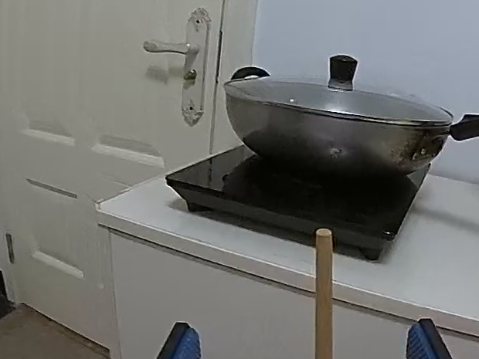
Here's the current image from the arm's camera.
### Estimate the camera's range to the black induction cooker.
Approx. 0.526m.

